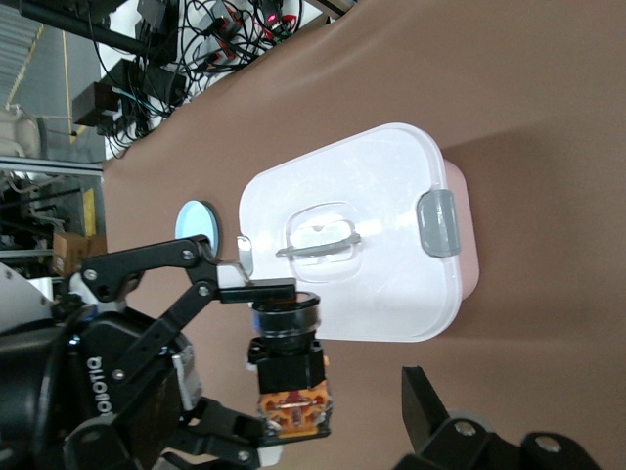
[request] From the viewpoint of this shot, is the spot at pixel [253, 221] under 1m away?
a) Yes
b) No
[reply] a
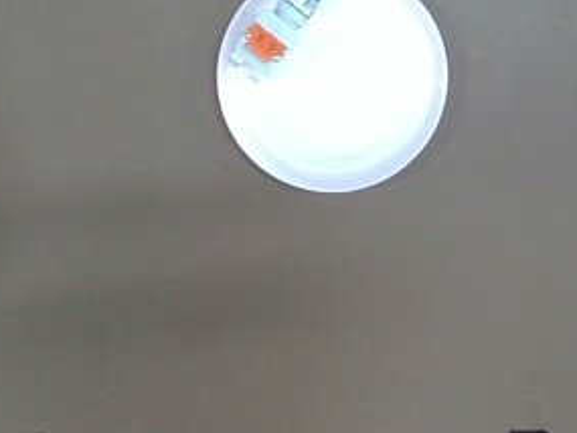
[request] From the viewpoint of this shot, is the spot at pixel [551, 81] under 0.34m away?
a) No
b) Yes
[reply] a
